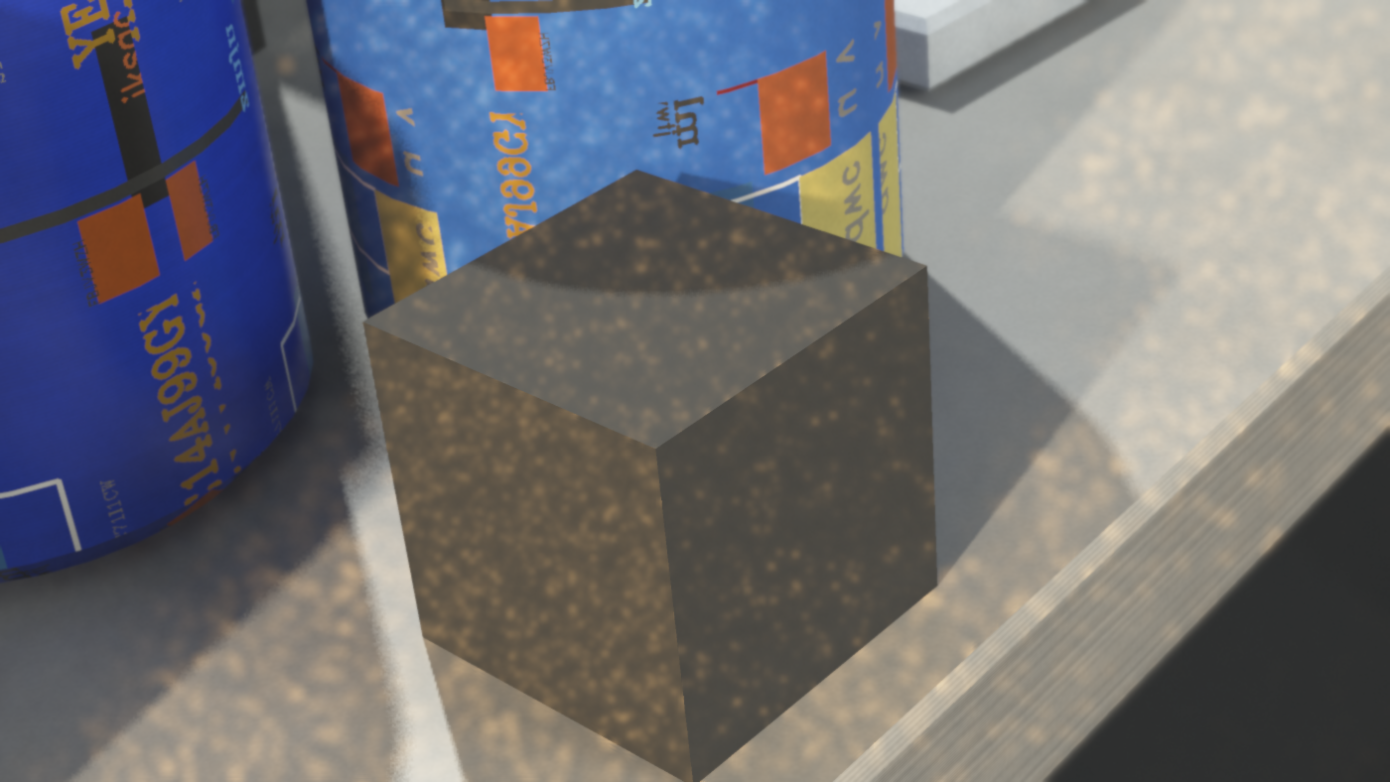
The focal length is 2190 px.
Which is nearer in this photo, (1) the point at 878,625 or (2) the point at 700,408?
(2) the point at 700,408

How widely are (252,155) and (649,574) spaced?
9.4cm

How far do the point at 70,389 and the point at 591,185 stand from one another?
0.228ft

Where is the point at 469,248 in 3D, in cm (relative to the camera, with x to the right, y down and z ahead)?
(-3.0, -1.9, 29.0)

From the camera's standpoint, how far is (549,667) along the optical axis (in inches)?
9.85

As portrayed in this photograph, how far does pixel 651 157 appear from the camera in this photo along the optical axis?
279 millimetres

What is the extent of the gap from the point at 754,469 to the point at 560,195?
0.065 m

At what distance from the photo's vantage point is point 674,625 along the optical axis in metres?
0.229

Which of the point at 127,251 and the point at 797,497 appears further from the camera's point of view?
the point at 127,251

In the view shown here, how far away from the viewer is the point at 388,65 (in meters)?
0.282

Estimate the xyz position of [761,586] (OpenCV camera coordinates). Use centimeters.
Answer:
(0.7, 2.1, 23.9)

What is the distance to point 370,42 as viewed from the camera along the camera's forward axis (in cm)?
28.2

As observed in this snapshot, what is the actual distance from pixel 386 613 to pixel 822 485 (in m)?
0.063

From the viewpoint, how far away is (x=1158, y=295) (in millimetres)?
322

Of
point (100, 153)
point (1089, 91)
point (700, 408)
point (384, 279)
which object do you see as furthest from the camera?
point (1089, 91)

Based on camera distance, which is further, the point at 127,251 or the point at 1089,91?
the point at 1089,91

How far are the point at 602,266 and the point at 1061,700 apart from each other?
0.267ft

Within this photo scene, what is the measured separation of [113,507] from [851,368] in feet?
0.331

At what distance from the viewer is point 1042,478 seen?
0.935ft

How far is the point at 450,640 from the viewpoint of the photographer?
0.863ft

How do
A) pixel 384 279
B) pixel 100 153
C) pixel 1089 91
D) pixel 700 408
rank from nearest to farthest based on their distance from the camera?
1. pixel 700 408
2. pixel 100 153
3. pixel 384 279
4. pixel 1089 91

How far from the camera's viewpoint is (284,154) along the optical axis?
1.279 ft

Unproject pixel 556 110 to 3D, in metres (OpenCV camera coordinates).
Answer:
(-0.017, -0.035, 0.275)
